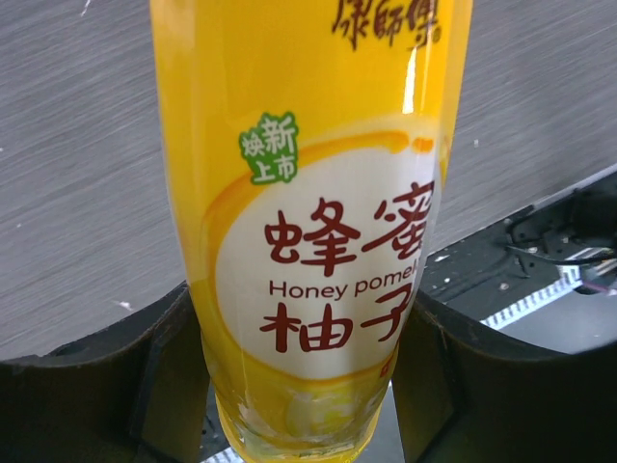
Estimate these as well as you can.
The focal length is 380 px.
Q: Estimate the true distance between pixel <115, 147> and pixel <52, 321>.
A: 191 mm.
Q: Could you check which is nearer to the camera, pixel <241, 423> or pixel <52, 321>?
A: Pixel <241, 423>.
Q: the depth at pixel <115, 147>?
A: 370 mm.
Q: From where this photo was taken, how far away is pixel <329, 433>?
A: 102 mm.
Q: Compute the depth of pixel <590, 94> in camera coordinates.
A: 442 mm.
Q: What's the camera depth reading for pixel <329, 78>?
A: 55 mm.
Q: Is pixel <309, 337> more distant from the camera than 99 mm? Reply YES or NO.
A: NO.
